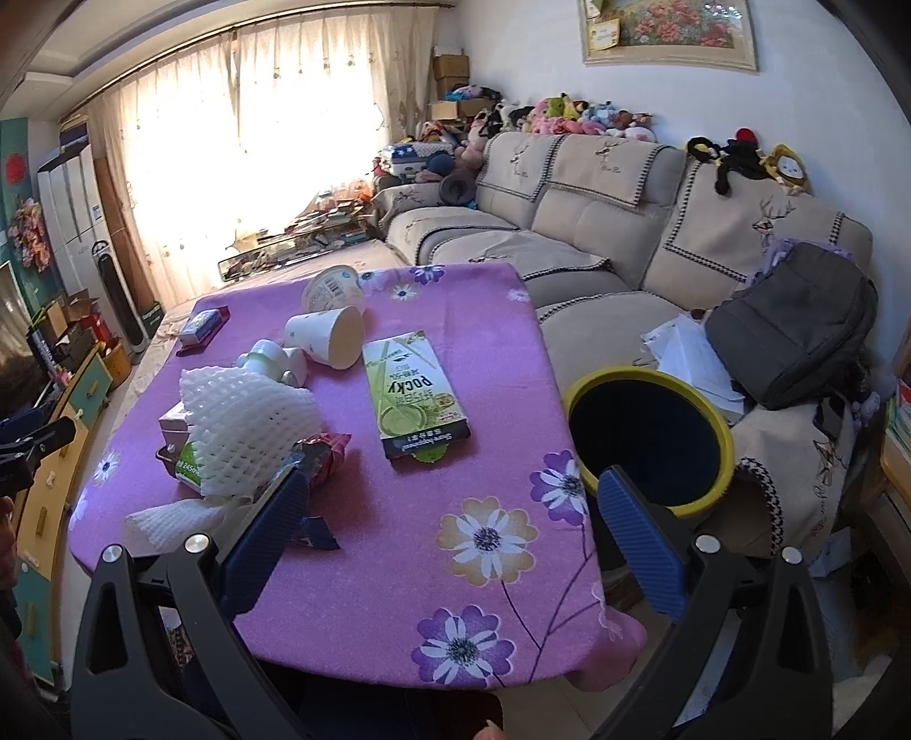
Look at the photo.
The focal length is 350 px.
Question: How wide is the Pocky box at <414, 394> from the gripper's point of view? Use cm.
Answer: Approximately 7.6 cm.

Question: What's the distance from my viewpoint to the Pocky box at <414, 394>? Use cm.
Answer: Approximately 33.2 cm.

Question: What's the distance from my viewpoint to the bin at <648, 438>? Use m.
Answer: Approximately 0.467 m.

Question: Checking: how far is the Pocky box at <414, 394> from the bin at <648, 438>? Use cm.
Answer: Approximately 36.9 cm.

